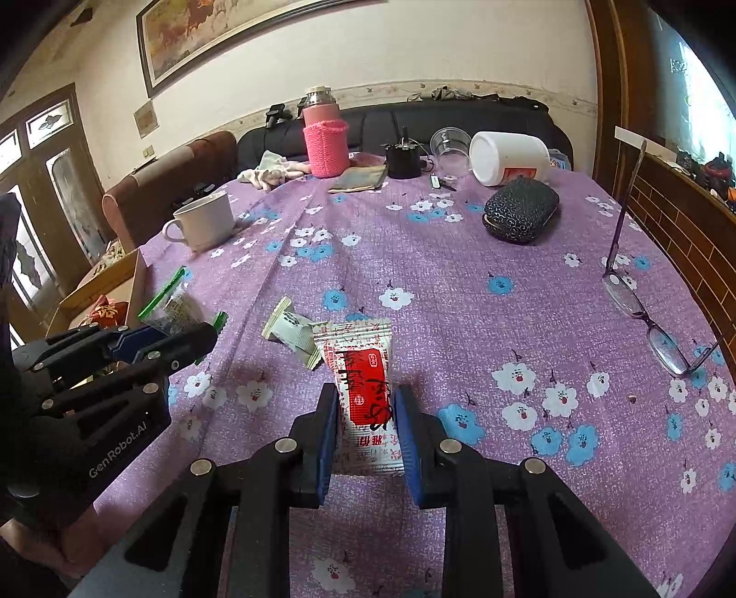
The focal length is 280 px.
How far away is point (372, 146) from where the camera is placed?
1.207 meters

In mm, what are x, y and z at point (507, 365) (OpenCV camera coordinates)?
(90, 30, 159)

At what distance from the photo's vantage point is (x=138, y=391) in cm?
8.3

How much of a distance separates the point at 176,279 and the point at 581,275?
0.313 meters

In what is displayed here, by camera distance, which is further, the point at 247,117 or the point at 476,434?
the point at 247,117

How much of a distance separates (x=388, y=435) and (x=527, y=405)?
0.294 ft

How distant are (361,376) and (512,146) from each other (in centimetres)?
38.1

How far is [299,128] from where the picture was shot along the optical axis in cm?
125.1

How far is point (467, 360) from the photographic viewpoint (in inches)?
6.56

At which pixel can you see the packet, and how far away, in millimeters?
(177, 306), 134 millimeters

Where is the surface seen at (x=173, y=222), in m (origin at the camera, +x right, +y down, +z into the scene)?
(-0.254, -0.127, 0.300)

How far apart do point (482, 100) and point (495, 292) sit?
1.443 metres

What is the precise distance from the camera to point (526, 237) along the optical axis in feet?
0.766

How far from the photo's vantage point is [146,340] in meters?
0.128

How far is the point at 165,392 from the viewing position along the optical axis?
9.6 centimetres

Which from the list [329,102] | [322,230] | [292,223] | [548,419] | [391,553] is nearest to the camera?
[391,553]

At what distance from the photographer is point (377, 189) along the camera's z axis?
0.402 meters

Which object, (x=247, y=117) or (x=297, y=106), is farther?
(x=247, y=117)
